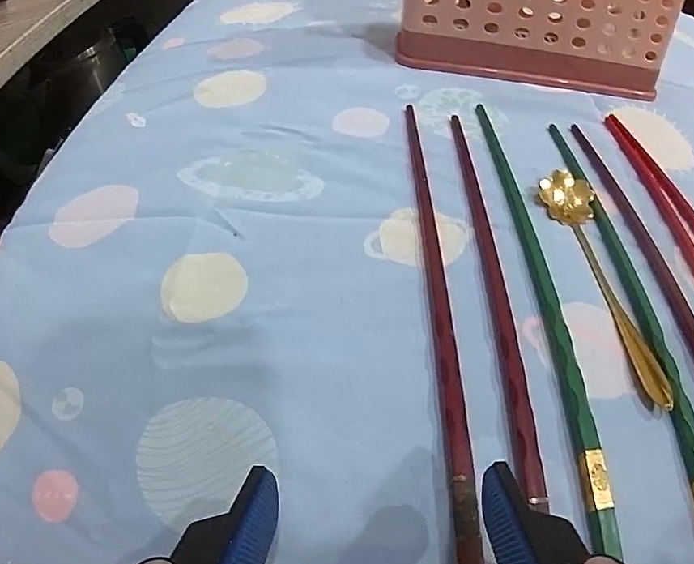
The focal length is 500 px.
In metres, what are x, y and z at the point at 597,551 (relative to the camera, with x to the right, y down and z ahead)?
(0.075, 0.079, 0.120)

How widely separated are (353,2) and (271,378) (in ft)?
1.165

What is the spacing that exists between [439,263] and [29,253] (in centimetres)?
19.1

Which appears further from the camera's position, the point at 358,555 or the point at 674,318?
the point at 674,318

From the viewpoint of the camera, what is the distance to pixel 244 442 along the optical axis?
149 millimetres

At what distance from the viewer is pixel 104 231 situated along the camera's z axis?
0.212m

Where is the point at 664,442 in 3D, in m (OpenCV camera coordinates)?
(0.110, 0.053, 0.141)

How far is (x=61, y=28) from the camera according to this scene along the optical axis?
280 mm

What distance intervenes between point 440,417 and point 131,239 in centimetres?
15.1

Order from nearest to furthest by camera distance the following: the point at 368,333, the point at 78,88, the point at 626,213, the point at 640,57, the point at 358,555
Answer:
1. the point at 358,555
2. the point at 368,333
3. the point at 626,213
4. the point at 640,57
5. the point at 78,88

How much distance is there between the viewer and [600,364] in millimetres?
162

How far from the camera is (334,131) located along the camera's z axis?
0.250m

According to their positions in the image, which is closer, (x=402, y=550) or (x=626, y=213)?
(x=402, y=550)

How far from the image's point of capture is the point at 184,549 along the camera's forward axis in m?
0.081

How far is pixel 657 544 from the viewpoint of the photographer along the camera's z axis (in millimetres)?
119

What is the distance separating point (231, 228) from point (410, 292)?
0.081 meters

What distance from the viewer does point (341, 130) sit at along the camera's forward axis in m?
0.250

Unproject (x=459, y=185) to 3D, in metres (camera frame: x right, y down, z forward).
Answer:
(0.051, -0.045, 0.222)

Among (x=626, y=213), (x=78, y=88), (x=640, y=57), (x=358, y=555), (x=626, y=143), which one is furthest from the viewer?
(x=78, y=88)

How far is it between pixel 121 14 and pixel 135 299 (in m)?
0.589

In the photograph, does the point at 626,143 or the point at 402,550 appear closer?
the point at 402,550

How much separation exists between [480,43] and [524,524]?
281mm

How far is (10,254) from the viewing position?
8.18 inches
